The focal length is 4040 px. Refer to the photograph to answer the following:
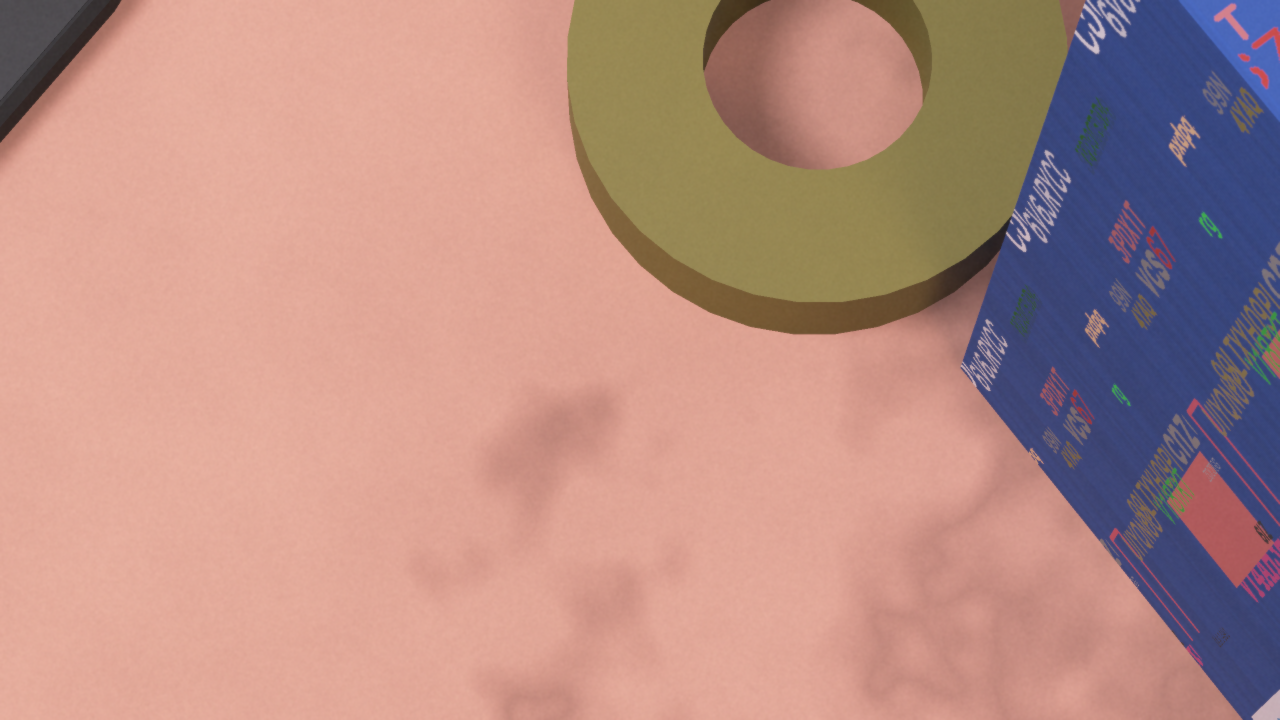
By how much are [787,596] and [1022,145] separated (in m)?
0.071

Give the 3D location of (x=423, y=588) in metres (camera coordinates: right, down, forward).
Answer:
(-0.030, 0.032, 0.565)

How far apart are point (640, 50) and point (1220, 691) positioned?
4.73 inches

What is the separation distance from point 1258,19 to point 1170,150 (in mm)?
36

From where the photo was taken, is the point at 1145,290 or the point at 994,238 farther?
the point at 994,238

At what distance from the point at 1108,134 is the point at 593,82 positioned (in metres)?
0.141

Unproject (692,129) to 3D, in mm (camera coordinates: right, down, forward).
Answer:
(7, -32, 561)

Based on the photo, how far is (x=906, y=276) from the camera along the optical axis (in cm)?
55.6

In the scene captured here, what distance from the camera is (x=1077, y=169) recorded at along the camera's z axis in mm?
454

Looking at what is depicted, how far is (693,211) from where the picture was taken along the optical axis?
0.558 meters

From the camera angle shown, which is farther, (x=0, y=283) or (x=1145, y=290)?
(x=0, y=283)

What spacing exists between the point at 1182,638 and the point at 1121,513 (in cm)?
2.7

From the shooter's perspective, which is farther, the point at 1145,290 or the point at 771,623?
the point at 771,623

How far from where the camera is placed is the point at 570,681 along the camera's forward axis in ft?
1.845

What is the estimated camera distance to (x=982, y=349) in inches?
21.74

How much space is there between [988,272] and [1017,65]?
3.1 centimetres

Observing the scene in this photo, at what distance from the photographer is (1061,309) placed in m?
0.501

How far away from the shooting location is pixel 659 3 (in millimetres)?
565

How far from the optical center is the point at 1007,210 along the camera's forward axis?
1.831 feet

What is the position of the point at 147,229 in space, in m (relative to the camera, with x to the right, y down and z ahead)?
(-0.070, -0.019, 0.577)

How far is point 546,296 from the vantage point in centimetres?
57.5
